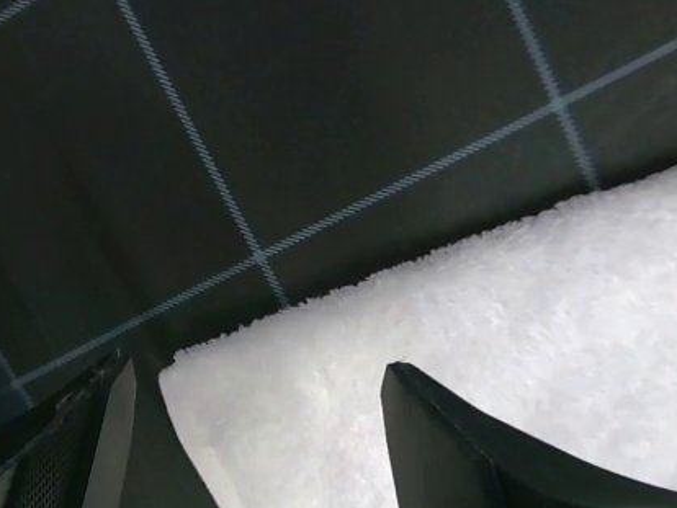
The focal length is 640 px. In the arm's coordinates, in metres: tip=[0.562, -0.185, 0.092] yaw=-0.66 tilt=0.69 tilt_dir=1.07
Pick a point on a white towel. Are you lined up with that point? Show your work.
White towel: at (618, 322)
Where the gripper would land, going straight down: (287, 302)
Gap right in the picture ≈ 0.106 m
Gap up in the picture ≈ -0.003 m
Picture right, in the arm's axes = (cos(yaw), sin(yaw)) = (cos(-0.66), sin(-0.66)) = (0.790, -0.613)
Picture up, in the arm's axes = (-sin(yaw), cos(yaw)) = (0.613, 0.790)
Move = gap right × picture right + gap up × picture up = 0.106 × (0.790, -0.613) + (-0.003) × (0.613, 0.790) = (0.082, -0.067) m
Goal = tip + move = (0.562, -0.185) + (0.082, -0.067) = (0.644, -0.252) m
Distance to move = √(0.082² + (-0.067)²) = 0.106 m
Lined up (within 0.02 m)? 0.106 ≥ 0.02, so no
